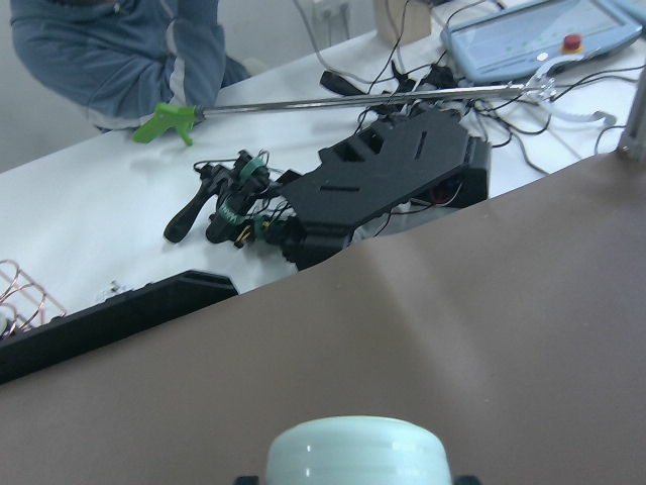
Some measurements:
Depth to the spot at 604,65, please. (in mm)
814 mm, roughly.

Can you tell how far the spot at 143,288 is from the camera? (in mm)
I'd estimate 520 mm.

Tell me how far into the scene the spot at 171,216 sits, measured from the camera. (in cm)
Estimated at 83.4 cm.

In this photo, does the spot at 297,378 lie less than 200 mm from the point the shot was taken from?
no

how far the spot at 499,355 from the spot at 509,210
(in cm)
About 18.0 cm.

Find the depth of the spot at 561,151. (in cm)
71.7 cm or so.

